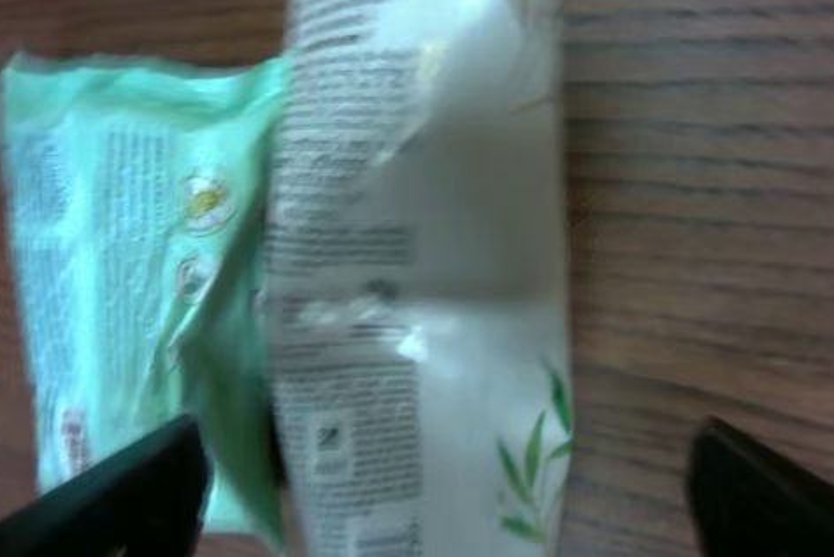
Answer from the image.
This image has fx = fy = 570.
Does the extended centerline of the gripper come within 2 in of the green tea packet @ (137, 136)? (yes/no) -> no
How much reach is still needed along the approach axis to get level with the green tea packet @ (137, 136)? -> 1.9 in
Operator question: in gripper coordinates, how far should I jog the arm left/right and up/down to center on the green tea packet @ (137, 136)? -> left by 2.6 in / up by 1.6 in
